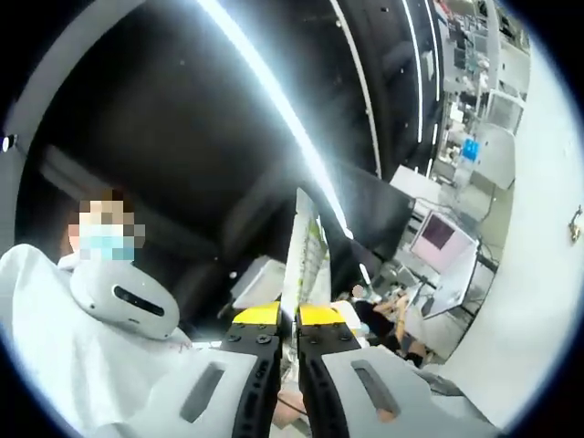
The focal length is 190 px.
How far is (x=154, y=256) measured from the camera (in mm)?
2133

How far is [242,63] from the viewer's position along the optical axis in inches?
61.90

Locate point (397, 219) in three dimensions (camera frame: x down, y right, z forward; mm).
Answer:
(1, 399, 636)

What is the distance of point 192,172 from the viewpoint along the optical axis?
1.957 meters

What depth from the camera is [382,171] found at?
3938 millimetres

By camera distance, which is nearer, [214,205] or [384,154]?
[214,205]

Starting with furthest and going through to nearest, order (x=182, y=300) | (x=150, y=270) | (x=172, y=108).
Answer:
1. (x=182, y=300)
2. (x=150, y=270)
3. (x=172, y=108)

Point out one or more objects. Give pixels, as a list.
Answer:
- thin flat sheet-like packet (305, 251)

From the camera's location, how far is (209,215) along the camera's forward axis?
2.337 metres

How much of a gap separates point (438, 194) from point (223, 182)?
4.104m

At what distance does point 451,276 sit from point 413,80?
4728mm

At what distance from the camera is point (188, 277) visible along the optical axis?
8.204 ft

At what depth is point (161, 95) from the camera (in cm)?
134.3

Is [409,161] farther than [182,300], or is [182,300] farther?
[409,161]

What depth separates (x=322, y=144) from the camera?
2.634m

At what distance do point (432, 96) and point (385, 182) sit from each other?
601.8 cm

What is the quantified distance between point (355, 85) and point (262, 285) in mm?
3386

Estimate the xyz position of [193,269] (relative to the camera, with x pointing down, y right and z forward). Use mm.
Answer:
(740, -1399, 2531)
